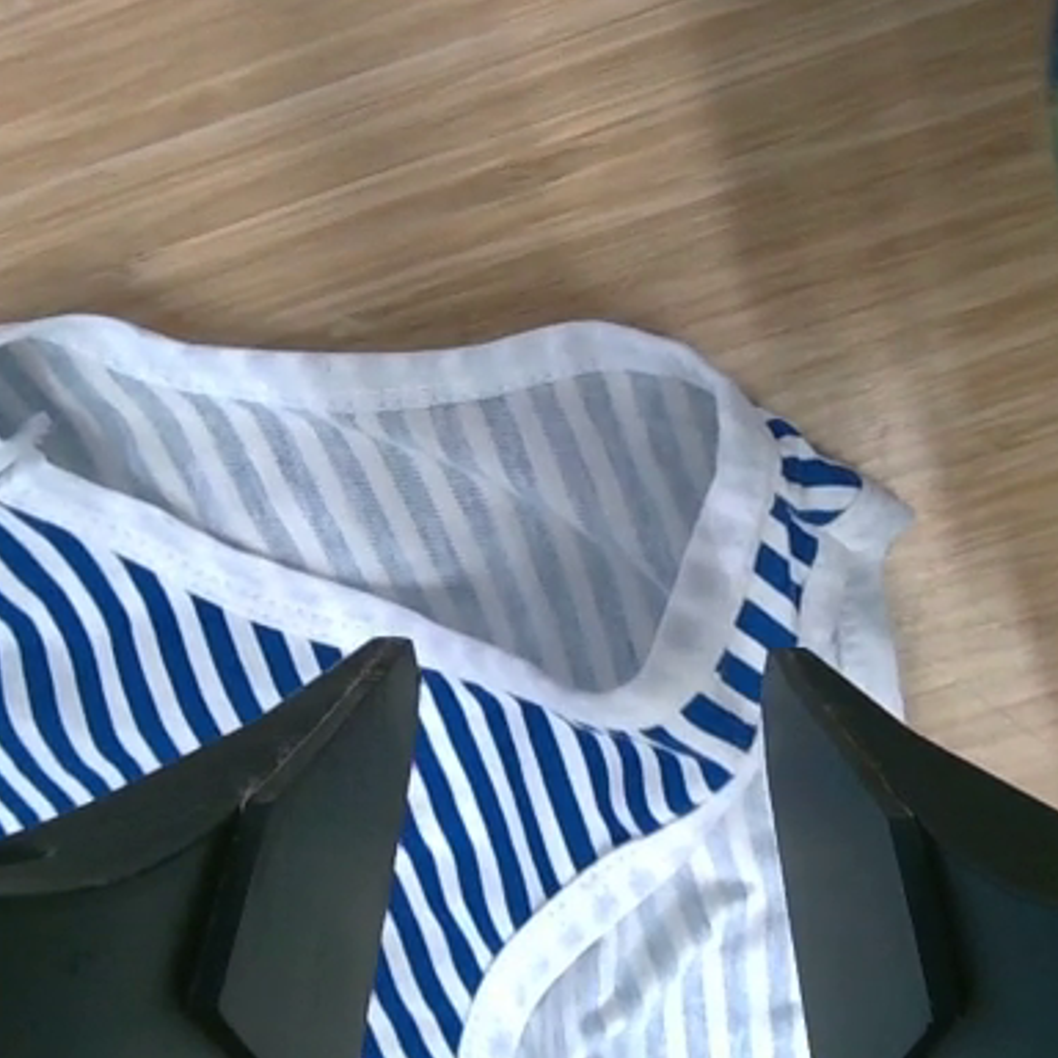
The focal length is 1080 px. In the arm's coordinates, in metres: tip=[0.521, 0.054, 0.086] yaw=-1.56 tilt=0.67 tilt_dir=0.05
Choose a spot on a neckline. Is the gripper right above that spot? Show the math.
Neckline: pixel (252, 585)
Spot straight below the gripper: (597, 562)
Error right in the picture ≈ -0.068 m
Error up in the picture ≈ -0.005 m
Picture right, in the arm's axes = (cos(yaw), sin(yaw)) = (cos(-1.56), sin(-1.56)) = (0.011, -1.000)
Picture up, in the arm's axes = (-sin(yaw), cos(yaw)) = (1.000, 0.011)
Move = error right × picture right + error up × picture up = -0.068 × (0.011, -1.000) + (-0.005) × (1.000, 0.011) = (-0.006, 0.068) m
New position = tip + move = (0.521, 0.054) + (-0.006, 0.068) = (0.515, 0.122) m
Distance to move = √((-0.006)² + 0.068²) = 0.068 m
Lined up (within 0.02 m)? 0.068 ≥ 0.02, so no
